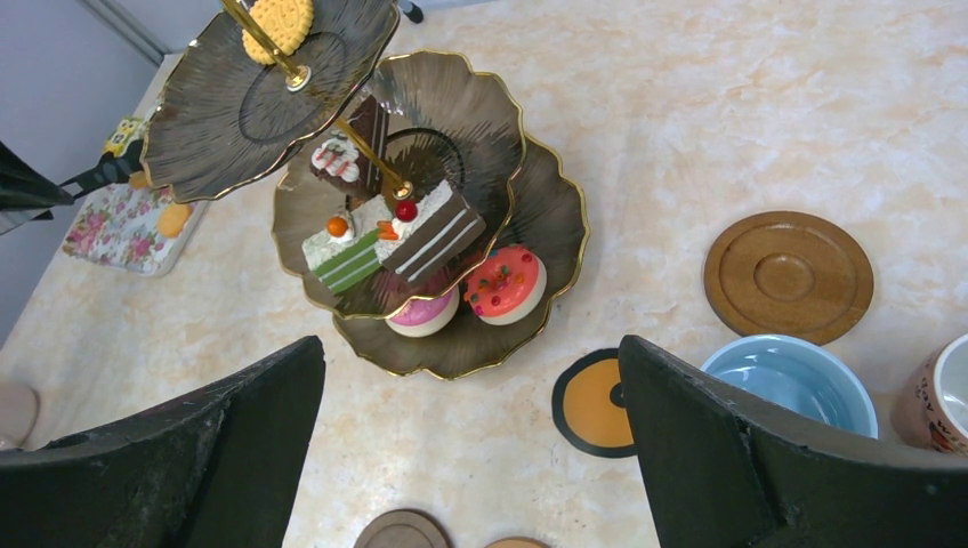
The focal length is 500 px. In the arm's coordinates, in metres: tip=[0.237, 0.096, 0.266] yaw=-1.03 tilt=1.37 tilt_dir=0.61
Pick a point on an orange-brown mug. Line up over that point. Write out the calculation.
Orange-brown mug: pixel (929, 413)
Spot straight below the gripper: (586, 459)
Offset right in the image ~ 0.190 m
Offset up in the image ~ 0.005 m
Image right, in the arm's axes = (cos(yaw), sin(yaw)) = (cos(-1.03), sin(-1.03)) = (0.515, -0.857)
Image up, in the arm's axes = (-sin(yaw), cos(yaw)) = (0.857, 0.515)
Move = offset right * image right + offset up * image up = 0.190 * (0.515, -0.857) + 0.005 * (0.857, 0.515) = (0.102, -0.160) m
New position = tip + move = (0.237, 0.096) + (0.102, -0.160) = (0.339, -0.064) m
Distance to move = sqrt(0.102**2 + (-0.160)**2) = 0.190 m
Lined up already (within 0.02 m)? 0.190 >= 0.02, so no
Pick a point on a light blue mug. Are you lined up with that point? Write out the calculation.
Light blue mug: pixel (777, 365)
Spot straight below the gripper: (586, 459)
Offset right in the image ~ 0.132 m
Offset up in the image ~ 0.045 m
Image right, in the arm's axes = (cos(yaw), sin(yaw)) = (cos(-1.03), sin(-1.03)) = (0.515, -0.857)
Image up, in the arm's axes = (-sin(yaw), cos(yaw)) = (0.857, 0.515)
Move = offset right * image right + offset up * image up = 0.132 * (0.515, -0.857) + 0.045 * (0.857, 0.515) = (0.107, -0.090) m
New position = tip + move = (0.237, 0.096) + (0.107, -0.090) = (0.344, 0.006) m
Distance to move = sqrt(0.107**2 + (-0.090)**2) = 0.140 m
Lined up (within 0.02 m)? 0.140 >= 0.02, so no
